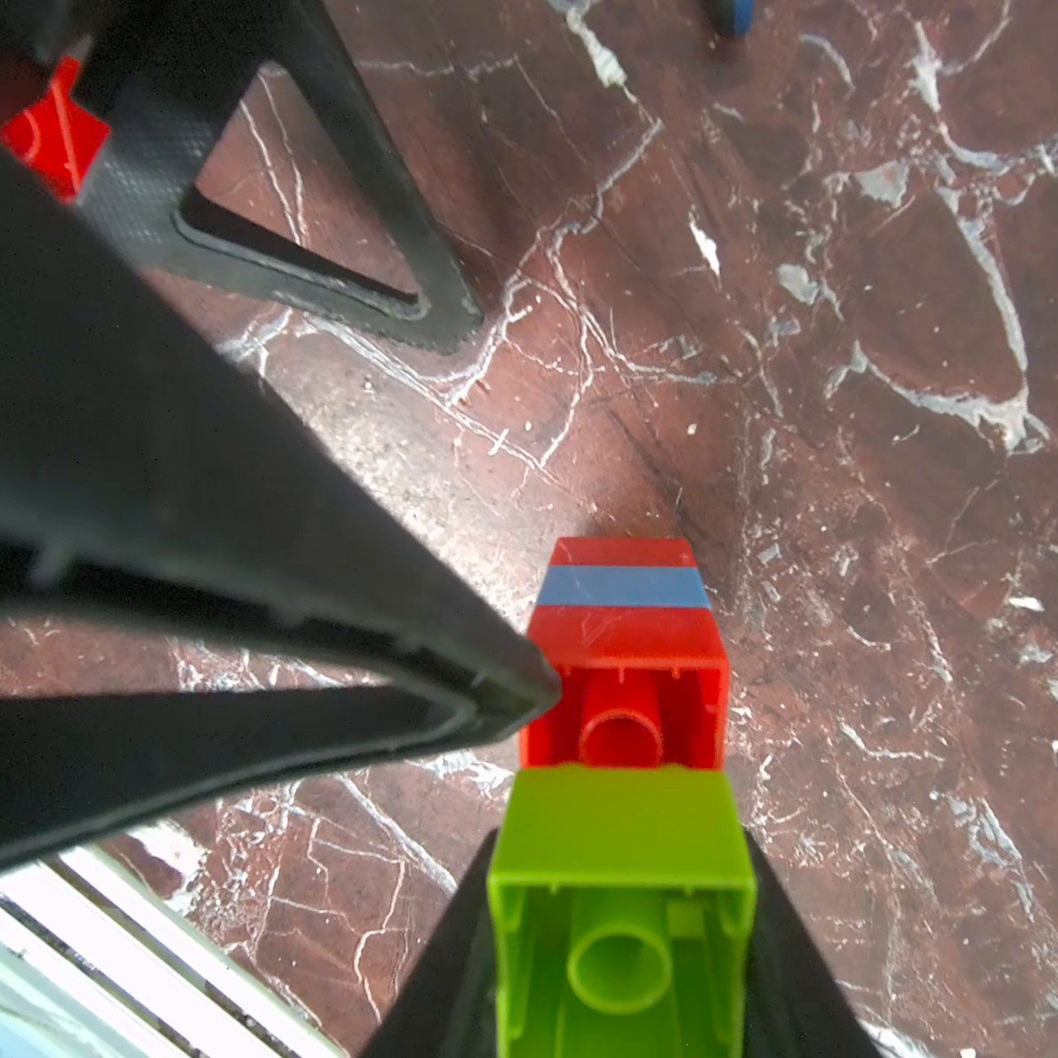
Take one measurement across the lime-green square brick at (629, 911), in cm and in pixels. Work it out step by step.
Actual span ≈ 3.1 cm
Edge pixels: (491, 911), (753, 911)
Span in pixels = 753 - 491 = 262 px
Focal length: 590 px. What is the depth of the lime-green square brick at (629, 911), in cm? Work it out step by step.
Distance = focal length × actual span / span in pixels = 590 × 3.1 / 262 = 7.0 cm
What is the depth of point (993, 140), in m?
0.157
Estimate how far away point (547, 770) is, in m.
0.083
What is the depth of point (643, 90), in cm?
15.7
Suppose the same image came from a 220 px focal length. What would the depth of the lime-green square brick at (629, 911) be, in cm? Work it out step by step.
Distance = focal length × actual span / span in pixels = 220 × 3.1 / 262 = 2.6 cm
